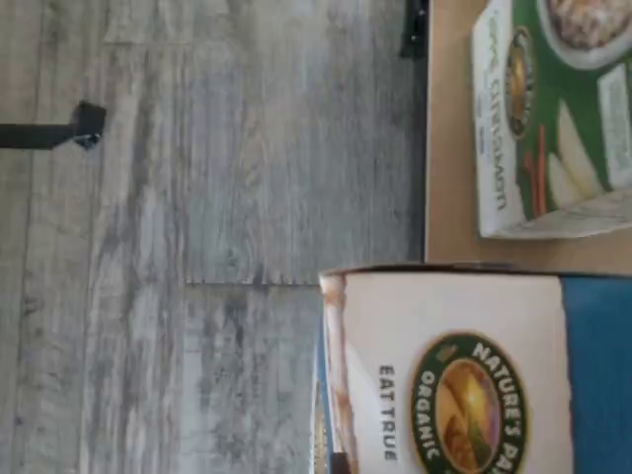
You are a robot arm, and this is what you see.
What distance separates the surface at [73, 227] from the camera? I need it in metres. Approximately 0.434 m.
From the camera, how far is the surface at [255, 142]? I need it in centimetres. Approximately 44.0 cm.
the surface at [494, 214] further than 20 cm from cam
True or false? True.
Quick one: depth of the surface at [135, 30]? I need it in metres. Approximately 0.450 m.
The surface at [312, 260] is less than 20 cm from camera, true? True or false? False.
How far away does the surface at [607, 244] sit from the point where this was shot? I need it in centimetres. Approximately 35.0 cm.
